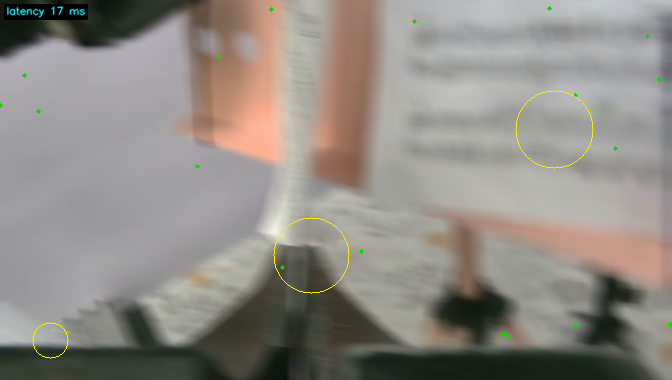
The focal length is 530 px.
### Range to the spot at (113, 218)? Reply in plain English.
Around 33.4 inches.

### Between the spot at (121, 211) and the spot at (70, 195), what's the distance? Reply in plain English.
Just about 3.5 inches.

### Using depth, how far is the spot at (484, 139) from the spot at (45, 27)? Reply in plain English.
They're about 10.8 inches apart.

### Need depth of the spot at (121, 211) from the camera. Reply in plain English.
About 33.6 inches.

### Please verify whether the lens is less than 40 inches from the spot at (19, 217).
yes

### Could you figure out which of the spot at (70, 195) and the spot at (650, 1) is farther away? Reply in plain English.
Farther: the spot at (70, 195)

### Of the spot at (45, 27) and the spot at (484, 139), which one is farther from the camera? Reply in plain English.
The spot at (45, 27) is deeper.

